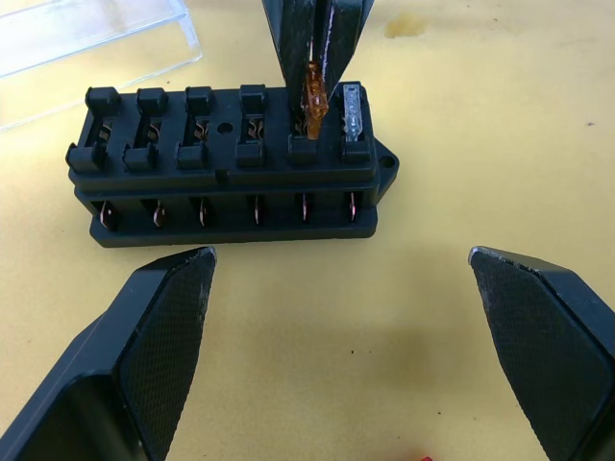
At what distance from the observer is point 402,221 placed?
0.405ft

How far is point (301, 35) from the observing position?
0.091 m

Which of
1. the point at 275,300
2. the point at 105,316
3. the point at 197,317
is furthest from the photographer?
the point at 275,300

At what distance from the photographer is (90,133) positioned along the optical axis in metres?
0.108

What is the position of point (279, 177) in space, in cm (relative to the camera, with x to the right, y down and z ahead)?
(-0.8, -1.4, 10.3)

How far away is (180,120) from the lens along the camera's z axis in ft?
0.366

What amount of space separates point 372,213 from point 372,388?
5.0cm

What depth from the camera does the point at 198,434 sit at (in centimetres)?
9.5

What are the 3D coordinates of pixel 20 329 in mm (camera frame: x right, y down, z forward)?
(-84, 30, 108)

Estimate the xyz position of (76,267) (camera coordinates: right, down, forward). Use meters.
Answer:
(-0.073, 0.013, 0.118)

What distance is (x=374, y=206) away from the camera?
0.381ft

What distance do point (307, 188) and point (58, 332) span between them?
0.083 m

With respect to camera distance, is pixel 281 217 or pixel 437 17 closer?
pixel 281 217

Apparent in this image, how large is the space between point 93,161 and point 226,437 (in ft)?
0.261

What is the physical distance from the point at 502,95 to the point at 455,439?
0.127 meters

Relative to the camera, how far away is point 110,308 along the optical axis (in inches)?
2.63

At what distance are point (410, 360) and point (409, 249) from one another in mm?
34

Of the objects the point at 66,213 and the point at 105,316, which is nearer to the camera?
the point at 105,316

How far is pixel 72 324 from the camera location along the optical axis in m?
0.109

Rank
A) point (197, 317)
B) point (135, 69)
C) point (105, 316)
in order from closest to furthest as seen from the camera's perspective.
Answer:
point (105, 316) < point (197, 317) < point (135, 69)

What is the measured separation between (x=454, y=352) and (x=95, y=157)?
4.32 inches

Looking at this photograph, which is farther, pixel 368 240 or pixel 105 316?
pixel 368 240

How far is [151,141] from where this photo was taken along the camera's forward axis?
112 millimetres
